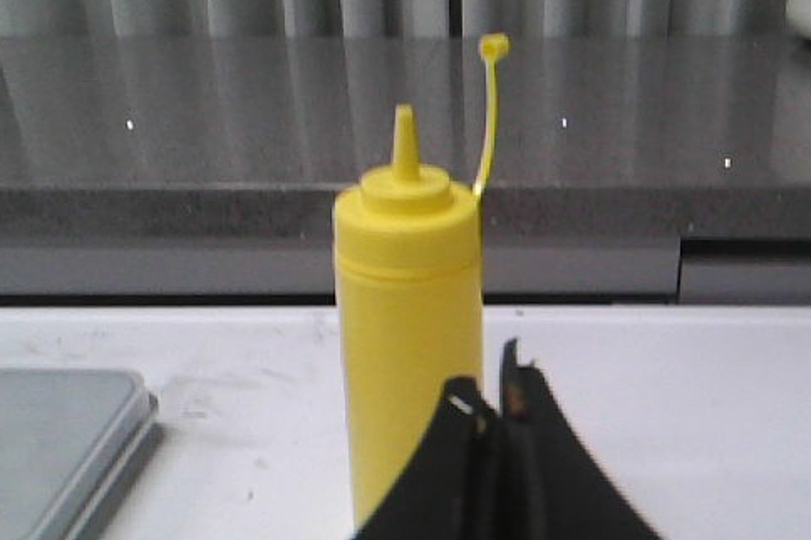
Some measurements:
For the jaws to reach the scale at (47, 443), they need to travel two hundred fourteen millimetres to the left, one hundred seventy-six millimetres down and two hundred thirty-eight millimetres forward.
